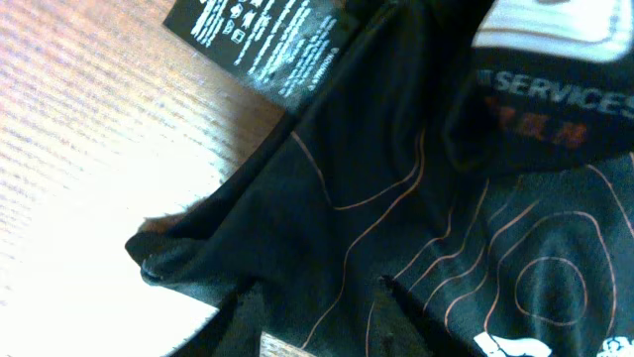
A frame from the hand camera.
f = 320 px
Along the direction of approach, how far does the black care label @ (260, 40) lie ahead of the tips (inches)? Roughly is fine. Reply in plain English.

1 inch more.

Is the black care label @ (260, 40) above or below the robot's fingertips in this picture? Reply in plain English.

In the picture, the black care label @ (260, 40) is above the robot's fingertips.

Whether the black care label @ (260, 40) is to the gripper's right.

No.

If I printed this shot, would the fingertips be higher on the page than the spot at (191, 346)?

Yes.

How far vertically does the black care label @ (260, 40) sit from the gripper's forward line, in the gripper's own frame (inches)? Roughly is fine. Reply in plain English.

Offset is 3 inches up.

